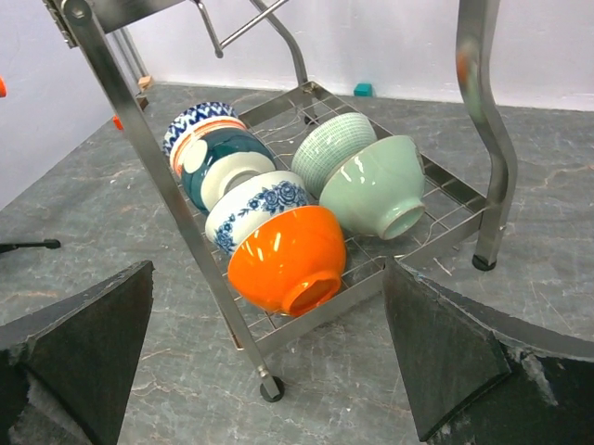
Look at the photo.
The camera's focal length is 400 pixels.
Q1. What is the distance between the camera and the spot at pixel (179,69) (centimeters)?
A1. 92.4 cm or so.

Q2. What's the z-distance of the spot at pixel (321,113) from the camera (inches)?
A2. Approximately 27.7 in.

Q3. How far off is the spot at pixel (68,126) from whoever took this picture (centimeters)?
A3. Its depth is about 85.7 cm.

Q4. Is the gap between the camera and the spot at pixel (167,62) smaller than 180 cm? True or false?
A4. True.

